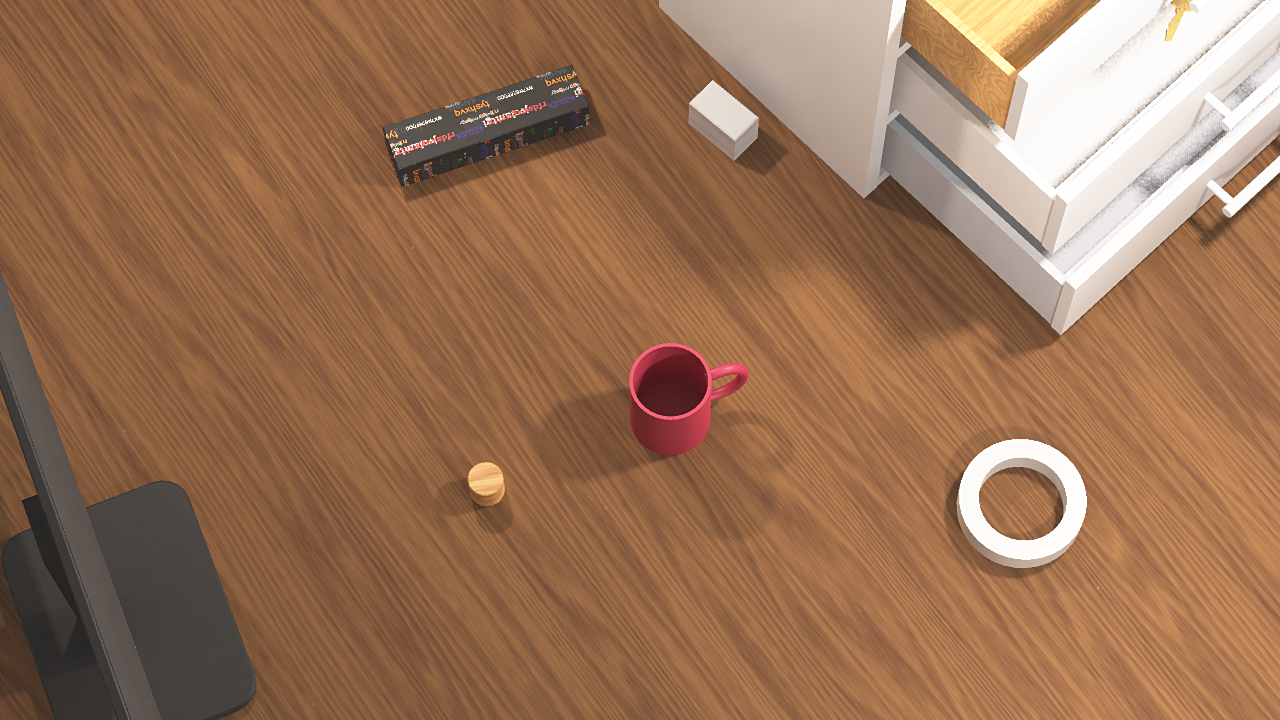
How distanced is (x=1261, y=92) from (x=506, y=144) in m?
0.673

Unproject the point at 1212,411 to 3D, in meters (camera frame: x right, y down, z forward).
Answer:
(0.503, 0.045, 2.679)

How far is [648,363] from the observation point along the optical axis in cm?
262.9

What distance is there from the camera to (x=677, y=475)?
2660 millimetres

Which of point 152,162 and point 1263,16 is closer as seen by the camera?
point 1263,16

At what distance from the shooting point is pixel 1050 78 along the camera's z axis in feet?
7.938

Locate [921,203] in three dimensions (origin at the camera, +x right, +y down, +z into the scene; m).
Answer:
(0.253, -0.140, 2.735)

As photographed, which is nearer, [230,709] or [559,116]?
[230,709]

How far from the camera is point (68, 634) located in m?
2.599

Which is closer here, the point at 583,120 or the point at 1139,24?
the point at 1139,24

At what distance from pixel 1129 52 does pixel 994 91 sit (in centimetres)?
24.9

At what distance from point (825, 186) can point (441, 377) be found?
0.390 metres

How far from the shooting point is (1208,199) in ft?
8.967

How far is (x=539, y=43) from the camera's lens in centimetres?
281.7

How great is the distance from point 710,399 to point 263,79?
53.5cm

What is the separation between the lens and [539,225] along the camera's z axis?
2.749 metres

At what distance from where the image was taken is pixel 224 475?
2.662m
